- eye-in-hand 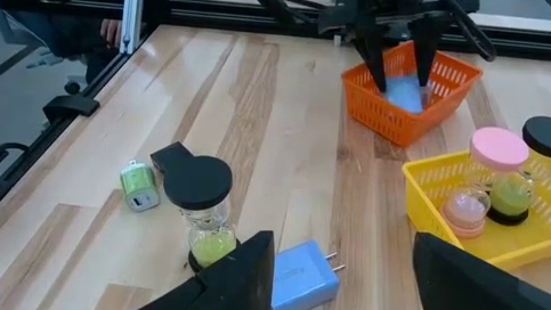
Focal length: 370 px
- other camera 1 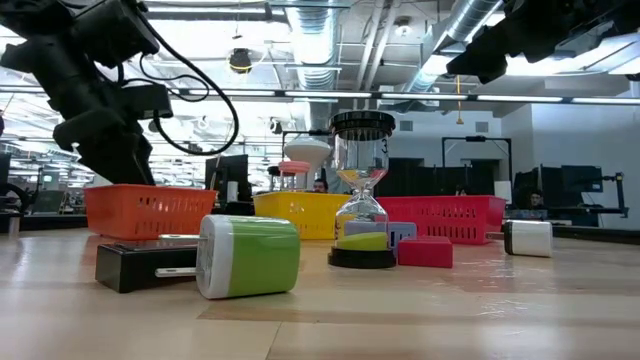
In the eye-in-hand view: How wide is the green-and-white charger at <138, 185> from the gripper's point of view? around 1.1 in
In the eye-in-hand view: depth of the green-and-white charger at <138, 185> around 13.3 in
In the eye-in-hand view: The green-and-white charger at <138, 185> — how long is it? around 2.0 in
